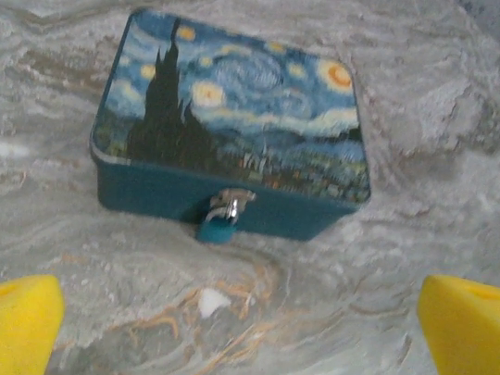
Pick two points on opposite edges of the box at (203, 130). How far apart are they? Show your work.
True size ≈ 17.5 cm
Edge pixels: (100, 103), (368, 175)
Apparent size = √((368 − 100)² + (175 − 103)²) = 278 px
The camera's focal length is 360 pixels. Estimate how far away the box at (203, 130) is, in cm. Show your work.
Depth = focal length × true size ÷ apparent size = 360 × 17.5 ÷ 278 = 22.7 cm
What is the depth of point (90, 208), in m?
0.250
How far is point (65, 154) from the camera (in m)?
0.264
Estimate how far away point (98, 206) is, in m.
0.253
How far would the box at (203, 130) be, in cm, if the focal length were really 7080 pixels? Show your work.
Depth = focal length × true size ÷ apparent size = 7080 × 17.5 ÷ 278 = 445.7 cm
